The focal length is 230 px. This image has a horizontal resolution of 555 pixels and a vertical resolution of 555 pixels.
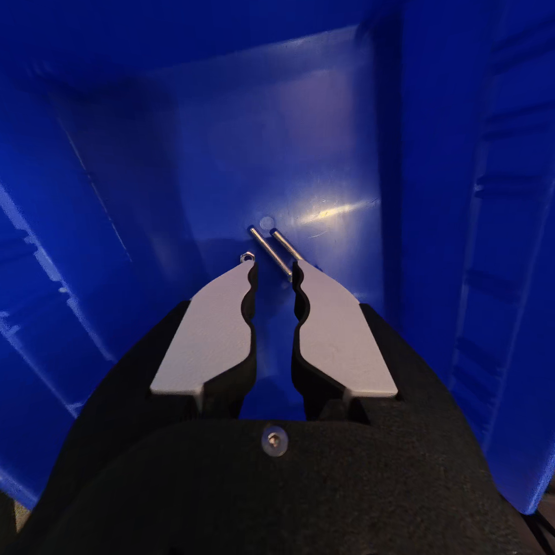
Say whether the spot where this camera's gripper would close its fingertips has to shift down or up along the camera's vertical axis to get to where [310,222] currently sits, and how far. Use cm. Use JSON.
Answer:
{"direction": "up", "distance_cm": 2.9}

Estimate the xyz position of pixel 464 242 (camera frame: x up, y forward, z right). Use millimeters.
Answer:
(18, 122, 97)

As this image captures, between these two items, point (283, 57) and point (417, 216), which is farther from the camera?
point (417, 216)

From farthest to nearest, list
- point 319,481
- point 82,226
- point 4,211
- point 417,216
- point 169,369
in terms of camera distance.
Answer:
point 417,216 → point 82,226 → point 4,211 → point 169,369 → point 319,481

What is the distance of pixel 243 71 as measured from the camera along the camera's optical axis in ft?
0.40

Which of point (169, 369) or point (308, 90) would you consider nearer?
point (169, 369)

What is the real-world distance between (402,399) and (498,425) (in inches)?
5.02

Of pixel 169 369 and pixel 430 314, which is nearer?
pixel 169 369

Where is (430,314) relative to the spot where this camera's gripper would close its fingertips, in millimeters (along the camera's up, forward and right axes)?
(-33, 16, 106)

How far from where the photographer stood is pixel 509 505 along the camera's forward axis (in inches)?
12.57

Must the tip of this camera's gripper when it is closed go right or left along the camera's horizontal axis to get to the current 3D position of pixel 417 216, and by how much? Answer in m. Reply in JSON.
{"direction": "right", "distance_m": 0.089}

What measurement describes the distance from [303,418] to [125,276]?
20.2 centimetres

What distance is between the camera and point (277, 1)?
9.5 cm

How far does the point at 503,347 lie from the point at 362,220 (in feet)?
0.34

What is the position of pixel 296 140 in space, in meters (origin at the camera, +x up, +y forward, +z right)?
(0.080, 0.137, 0.011)

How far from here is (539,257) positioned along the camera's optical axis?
0.304ft

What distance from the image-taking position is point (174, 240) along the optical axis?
0.15 meters

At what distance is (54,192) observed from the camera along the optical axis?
109 mm

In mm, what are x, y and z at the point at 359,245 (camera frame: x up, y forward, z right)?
(23, 167, 59)

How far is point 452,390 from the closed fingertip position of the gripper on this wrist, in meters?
0.15

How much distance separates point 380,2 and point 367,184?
0.08 metres

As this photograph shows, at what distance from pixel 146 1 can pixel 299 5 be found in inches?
2.40

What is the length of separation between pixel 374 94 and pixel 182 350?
6.43 inches

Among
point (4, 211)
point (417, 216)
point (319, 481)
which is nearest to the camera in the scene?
point (319, 481)

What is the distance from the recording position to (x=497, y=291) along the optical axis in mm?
112

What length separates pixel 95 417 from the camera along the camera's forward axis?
5.6cm

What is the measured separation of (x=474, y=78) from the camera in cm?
9.6
